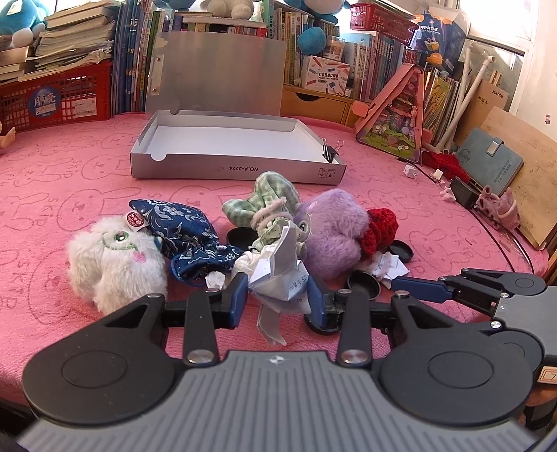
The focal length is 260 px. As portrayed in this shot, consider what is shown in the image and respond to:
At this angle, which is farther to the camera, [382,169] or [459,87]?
[459,87]

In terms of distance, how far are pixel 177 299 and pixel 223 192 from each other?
0.521 ft

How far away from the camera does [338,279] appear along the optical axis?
23.0 cm

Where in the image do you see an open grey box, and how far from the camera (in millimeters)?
[237, 170], 325 millimeters

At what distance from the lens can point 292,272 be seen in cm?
13.7

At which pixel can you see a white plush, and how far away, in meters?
(115, 257), 0.148 meters

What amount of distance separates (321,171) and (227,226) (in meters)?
0.169

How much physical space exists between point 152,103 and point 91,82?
166 mm

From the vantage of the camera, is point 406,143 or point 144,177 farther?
point 406,143

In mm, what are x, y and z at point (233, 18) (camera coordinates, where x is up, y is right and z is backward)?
(470, -106, -472)

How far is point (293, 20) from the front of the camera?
0.540m

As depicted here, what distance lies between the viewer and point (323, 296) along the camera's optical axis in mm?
111

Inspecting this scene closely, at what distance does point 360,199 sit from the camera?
37.1 cm

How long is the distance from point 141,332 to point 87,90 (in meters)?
0.613

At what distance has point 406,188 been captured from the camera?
17.50 inches

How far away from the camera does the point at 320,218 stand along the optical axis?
22.4 cm

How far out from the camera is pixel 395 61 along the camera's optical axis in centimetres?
64.5

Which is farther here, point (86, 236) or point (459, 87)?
point (459, 87)

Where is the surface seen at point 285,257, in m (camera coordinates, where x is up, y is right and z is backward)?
(-0.020, 0.004, -0.137)
